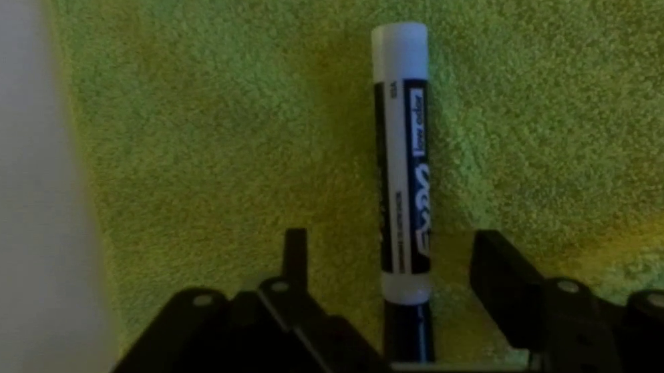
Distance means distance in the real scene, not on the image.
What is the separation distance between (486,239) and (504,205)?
2.4 cm

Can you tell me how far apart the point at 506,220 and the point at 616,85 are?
0.187 feet

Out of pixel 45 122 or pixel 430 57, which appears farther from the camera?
pixel 45 122

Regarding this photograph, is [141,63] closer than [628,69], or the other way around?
[628,69]

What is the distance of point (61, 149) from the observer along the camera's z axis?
0.714 ft

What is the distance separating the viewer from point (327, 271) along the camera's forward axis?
0.642 ft

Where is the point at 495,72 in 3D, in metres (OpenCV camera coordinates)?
(0.057, -0.040, 0.177)

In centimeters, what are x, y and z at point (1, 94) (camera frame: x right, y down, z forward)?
(-15.5, -4.3, 22.1)

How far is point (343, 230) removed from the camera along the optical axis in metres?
0.19

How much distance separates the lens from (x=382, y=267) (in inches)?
7.04

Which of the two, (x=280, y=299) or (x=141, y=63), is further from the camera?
(x=141, y=63)

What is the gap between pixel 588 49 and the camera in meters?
0.17

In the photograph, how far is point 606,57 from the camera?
0.557 feet

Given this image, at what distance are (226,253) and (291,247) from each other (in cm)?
6.7

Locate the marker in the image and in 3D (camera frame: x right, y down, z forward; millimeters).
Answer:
(405, 171), at (25, -5, 170)

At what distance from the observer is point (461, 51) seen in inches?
7.03

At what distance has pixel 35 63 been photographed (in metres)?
0.21

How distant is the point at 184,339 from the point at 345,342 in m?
0.03
